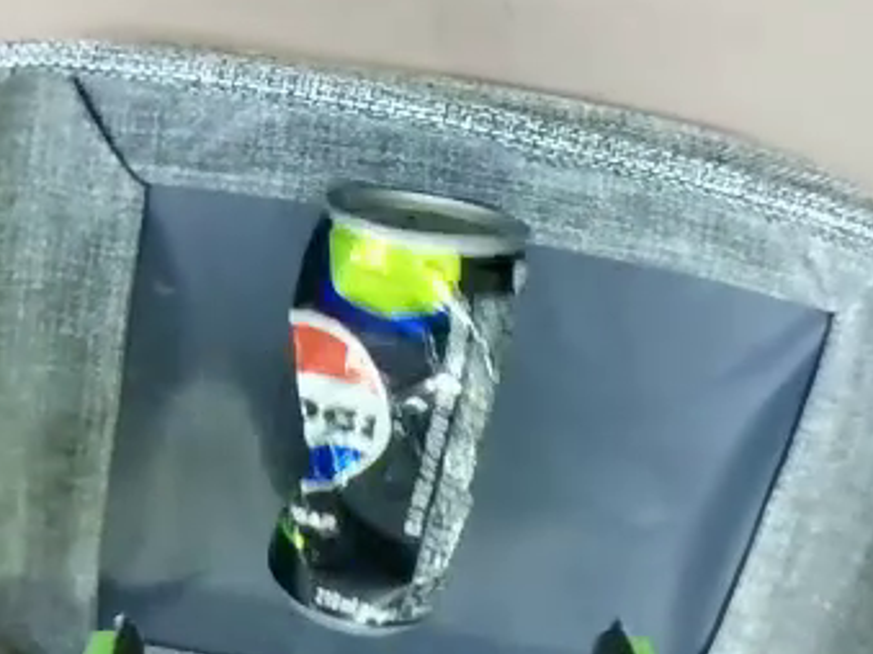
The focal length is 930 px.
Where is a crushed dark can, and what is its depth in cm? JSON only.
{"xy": [408, 281], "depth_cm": 20.6}
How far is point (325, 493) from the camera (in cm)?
23.5
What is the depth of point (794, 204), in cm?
16.7
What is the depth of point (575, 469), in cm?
27.6
